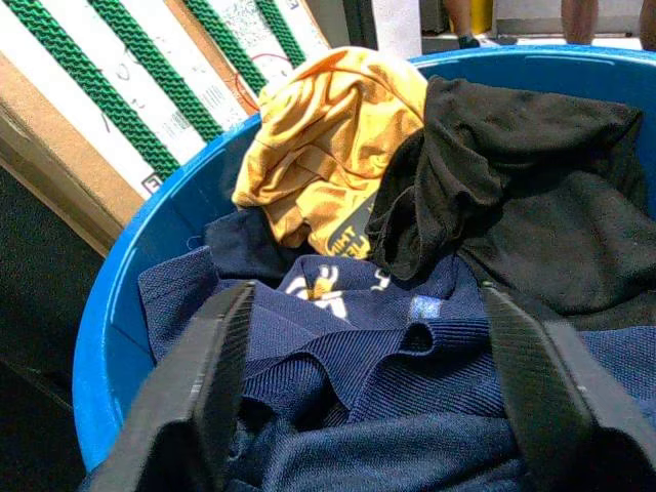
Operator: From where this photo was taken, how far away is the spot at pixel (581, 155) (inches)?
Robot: Around 9.1 inches.
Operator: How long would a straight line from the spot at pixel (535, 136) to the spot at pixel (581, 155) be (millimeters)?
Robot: Best guess: 32 millimeters.
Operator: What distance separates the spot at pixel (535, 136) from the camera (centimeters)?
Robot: I'd say 22.2 centimeters.
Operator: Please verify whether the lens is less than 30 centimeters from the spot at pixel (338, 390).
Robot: yes
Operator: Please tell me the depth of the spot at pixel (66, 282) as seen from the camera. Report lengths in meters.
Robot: I'd estimate 0.321 meters.
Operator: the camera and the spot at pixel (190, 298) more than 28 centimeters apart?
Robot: no
